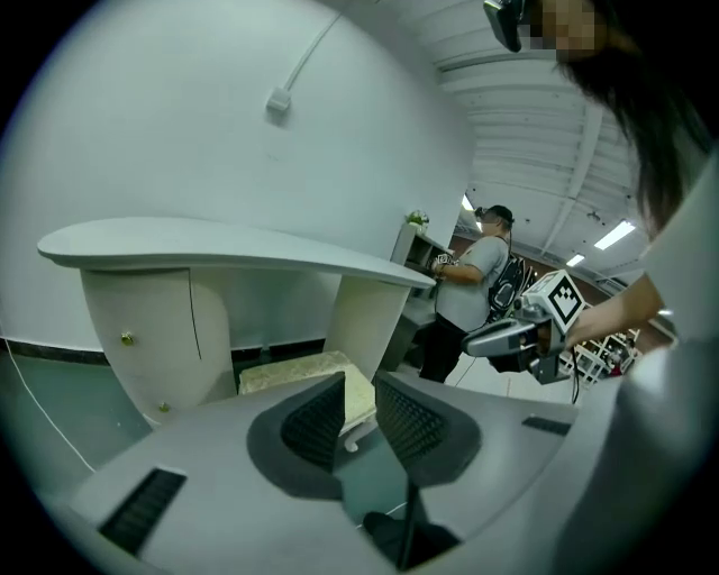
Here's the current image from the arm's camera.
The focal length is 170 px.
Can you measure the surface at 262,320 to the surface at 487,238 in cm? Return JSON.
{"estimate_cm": 149}

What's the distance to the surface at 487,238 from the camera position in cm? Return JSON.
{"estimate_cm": 98}

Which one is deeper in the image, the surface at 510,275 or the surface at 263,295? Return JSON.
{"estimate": "surface at 510,275"}

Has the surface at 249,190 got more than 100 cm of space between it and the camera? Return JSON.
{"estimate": false}

